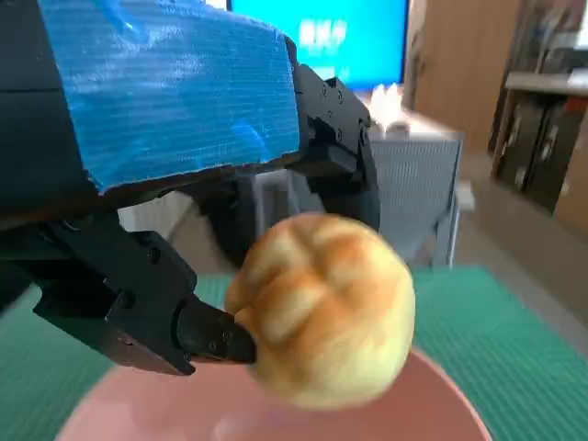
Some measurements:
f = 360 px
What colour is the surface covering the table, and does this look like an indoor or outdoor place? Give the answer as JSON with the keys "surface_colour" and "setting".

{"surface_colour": "green", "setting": "indoor"}

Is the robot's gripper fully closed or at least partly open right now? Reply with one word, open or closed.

Open

Estimate the extra distance from the camera to the pink bowl located at <441, 404> compared with point <109, 257>. I need it in inches. No need to be exact. Tell me briefly.

I'd say 5 inches.

94 inches — is point <568, 286> closer than that to the camera? Yes or no?

Yes.

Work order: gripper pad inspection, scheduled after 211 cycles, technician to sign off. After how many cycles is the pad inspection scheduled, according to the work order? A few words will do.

After 211 cycles

what depth is point <237, 388> at
I need it in inches. No need to be exact. Tell me briefly.

10 inches, roughly.

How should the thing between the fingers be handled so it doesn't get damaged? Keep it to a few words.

Grip gently, without squashing it

